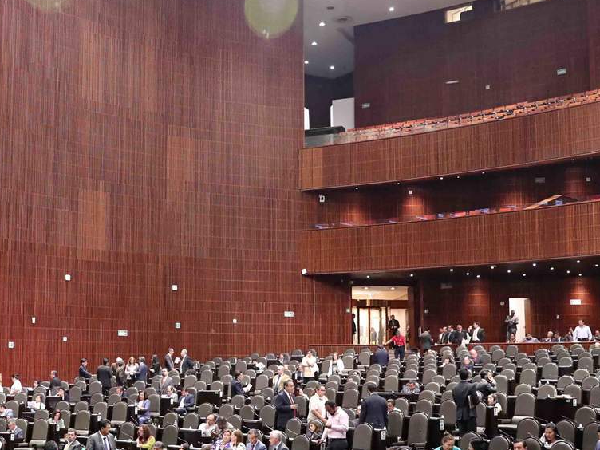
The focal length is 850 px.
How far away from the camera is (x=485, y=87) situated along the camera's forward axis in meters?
27.6

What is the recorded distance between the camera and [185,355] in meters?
21.0

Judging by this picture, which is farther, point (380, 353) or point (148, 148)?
point (148, 148)

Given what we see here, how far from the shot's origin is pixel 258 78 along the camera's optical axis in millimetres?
25559

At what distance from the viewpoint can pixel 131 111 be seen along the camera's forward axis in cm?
2293

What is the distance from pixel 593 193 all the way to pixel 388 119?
7.50 meters

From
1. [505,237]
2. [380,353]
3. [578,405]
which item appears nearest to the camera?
[578,405]

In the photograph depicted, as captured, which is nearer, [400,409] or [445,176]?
[400,409]

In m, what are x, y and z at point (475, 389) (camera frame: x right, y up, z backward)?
(2.34, -2.21, -11.54)

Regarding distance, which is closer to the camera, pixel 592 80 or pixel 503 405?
pixel 503 405

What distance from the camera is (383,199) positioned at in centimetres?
2626

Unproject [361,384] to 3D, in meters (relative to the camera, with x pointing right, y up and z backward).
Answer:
(1.12, -2.97, -15.87)

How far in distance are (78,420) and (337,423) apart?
5.29 m

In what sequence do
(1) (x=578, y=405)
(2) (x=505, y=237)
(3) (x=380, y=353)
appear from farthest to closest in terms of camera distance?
1. (2) (x=505, y=237)
2. (3) (x=380, y=353)
3. (1) (x=578, y=405)

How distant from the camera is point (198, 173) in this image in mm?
24156

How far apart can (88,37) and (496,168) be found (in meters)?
11.4

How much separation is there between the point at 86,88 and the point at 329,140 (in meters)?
7.91

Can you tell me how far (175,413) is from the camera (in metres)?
13.6

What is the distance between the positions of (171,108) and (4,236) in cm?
651

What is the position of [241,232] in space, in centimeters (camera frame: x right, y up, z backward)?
(-172, -23, -2470)

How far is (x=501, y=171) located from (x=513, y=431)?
14350mm

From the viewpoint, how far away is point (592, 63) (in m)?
25.6

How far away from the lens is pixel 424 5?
93.2 ft
